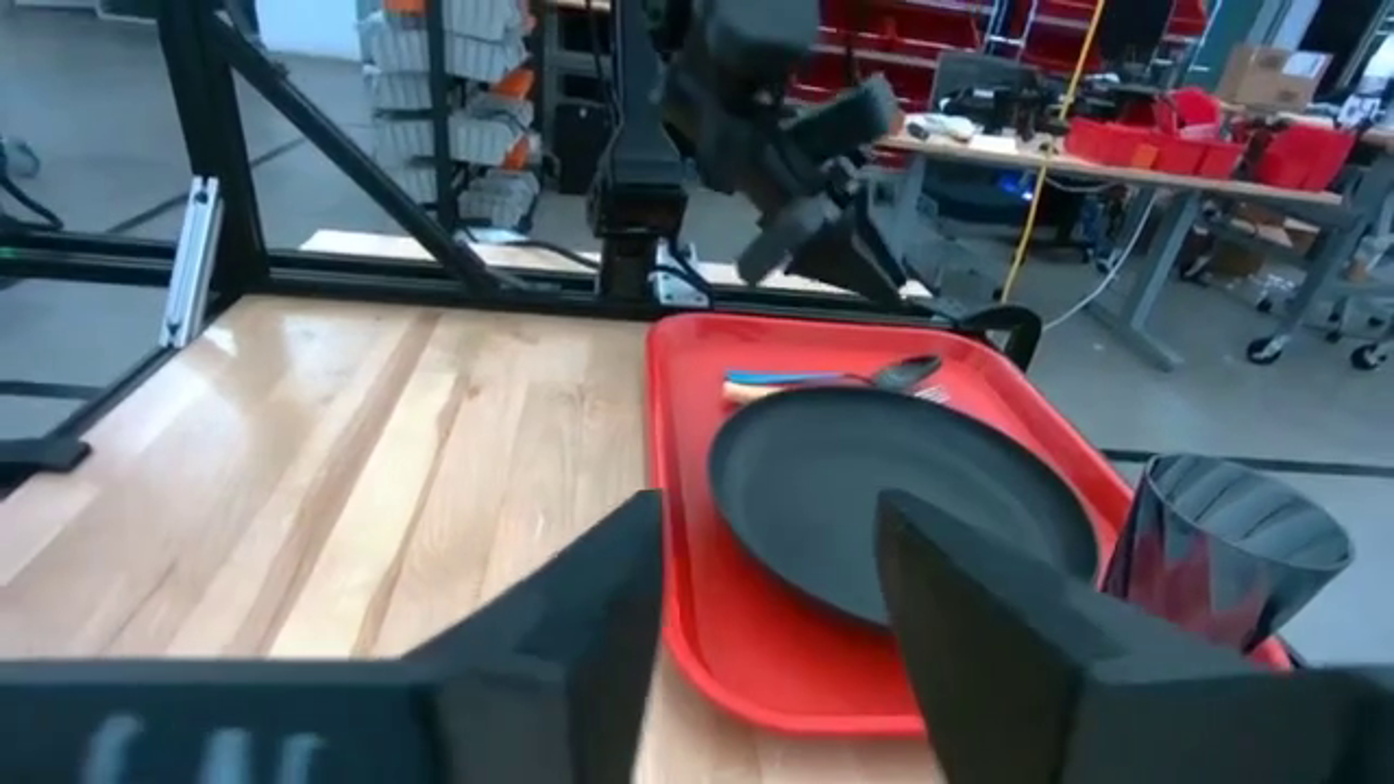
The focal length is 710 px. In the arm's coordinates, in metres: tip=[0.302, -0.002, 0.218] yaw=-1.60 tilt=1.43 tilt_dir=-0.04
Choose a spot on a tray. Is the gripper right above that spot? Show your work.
Tray: at (791, 665)
Spot straight below the gripper: below the picture
Error right in the picture ≈ 0.059 m
Error up in the picture ≈ 0.157 m
Picture right, in the arm's axes = (cos(yaw), sin(yaw)) = (cos(-1.60), sin(-1.60)) = (-0.029, -1.000)
Picture up, in the arm's axes = (-sin(yaw), cos(yaw)) = (1.000, -0.029)
Move = error right × picture right + error up × picture up = 0.059 × (-0.029, -1.000) + 0.157 × (1.000, -0.029) = (0.155, -0.064) m
Goal = tip + move = (0.302, -0.002) + (0.155, -0.064) = (0.457, -0.066) m
Length of the move = √(0.155² + (-0.064)²) = 0.168 m
Lined up (within 0.02 m)? 0.168 ≥ 0.02, so no
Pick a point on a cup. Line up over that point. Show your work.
Cup: at (1231, 547)
Spot straight below the gripper: below the picture
Error right in the picture ≈ 0.238 m
Error up in the picture ≈ 0.151 m
Picture right, in the arm's axes = (cos(yaw), sin(yaw)) = (cos(-1.60), sin(-1.60)) = (-0.029, -1.000)
Picture up, in the arm's axes = (-sin(yaw), cos(yaw)) = (1.000, -0.029)
Move = error right × picture right + error up × picture up = 0.238 × (-0.029, -1.000) + 0.151 × (1.000, -0.029) = (0.144, -0.242) m
Goal = tip + move = (0.302, -0.002) + (0.144, -0.242) = (0.446, -0.244) m
Length of the move = √(0.144² + (-0.242)²) = 0.282 m
Lined up already (within 0.02 m)? 0.282 ≥ 0.02, so no
